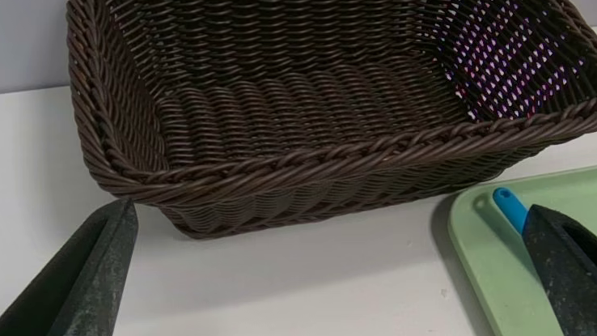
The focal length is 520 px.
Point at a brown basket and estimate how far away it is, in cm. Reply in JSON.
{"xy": [338, 77], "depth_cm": 41.2}
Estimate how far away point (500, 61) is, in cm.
36.5
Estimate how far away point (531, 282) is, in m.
0.327
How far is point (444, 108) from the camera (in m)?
0.398
